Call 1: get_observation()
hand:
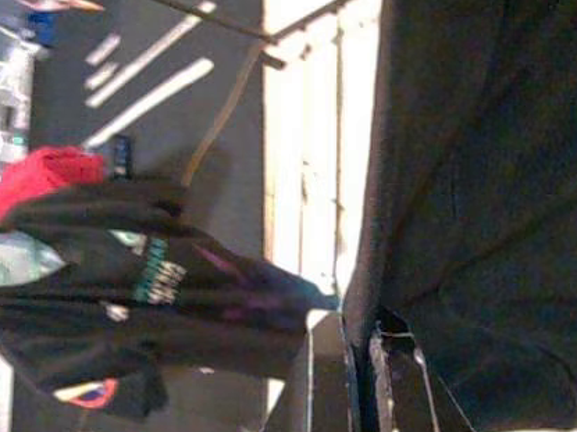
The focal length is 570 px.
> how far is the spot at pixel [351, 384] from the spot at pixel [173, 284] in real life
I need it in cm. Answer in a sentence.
I get 87.5 cm.
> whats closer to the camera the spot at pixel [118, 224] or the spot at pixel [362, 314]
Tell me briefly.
The spot at pixel [362, 314], I think.
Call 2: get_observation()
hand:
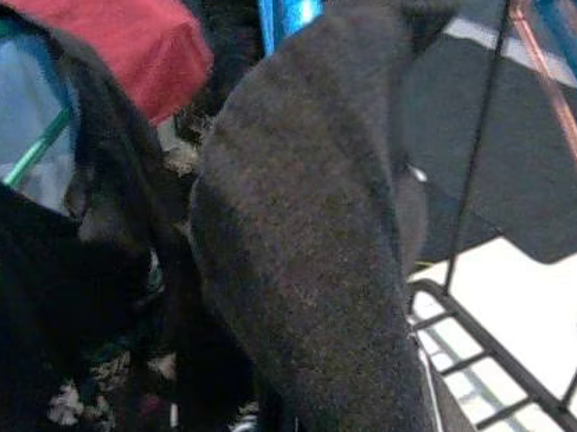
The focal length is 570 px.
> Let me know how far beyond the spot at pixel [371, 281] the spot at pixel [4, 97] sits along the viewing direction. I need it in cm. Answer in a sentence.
It's 25.5 cm deeper.
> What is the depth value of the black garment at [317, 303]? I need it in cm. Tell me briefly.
Roughly 6.5 cm from the viewpoint.
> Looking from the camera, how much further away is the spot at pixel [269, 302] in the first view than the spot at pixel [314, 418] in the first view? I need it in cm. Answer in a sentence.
It's 94.7 cm deeper.
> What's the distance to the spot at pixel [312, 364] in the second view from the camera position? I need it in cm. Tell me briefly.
Somewhere near 6.5 cm.
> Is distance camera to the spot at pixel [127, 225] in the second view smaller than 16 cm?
No.
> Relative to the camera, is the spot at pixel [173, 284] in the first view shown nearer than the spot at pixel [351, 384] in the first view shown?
No.
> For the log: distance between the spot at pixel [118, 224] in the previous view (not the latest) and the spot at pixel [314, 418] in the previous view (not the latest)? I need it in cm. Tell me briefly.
Estimated: 87.8 cm.
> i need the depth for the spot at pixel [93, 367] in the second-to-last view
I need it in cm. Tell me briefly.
81.7 cm.
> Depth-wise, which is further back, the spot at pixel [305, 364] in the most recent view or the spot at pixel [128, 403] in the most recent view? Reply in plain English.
The spot at pixel [128, 403] in the most recent view, I'd say.
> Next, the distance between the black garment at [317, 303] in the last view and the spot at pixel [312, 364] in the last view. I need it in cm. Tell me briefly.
Somewhere around 0.7 cm.
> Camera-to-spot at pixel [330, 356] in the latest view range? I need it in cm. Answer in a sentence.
That's 6.5 cm.
